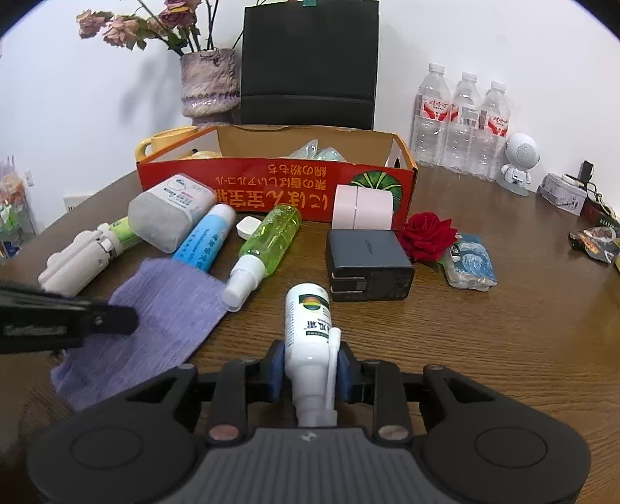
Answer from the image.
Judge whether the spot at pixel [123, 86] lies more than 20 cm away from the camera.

Yep.

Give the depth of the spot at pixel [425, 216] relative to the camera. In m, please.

0.244 m.

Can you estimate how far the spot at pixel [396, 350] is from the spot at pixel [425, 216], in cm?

13.3 cm.

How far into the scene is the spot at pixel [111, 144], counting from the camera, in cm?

68.2 cm.

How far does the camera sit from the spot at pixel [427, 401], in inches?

3.1 in.

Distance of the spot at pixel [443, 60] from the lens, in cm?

40.7 cm.

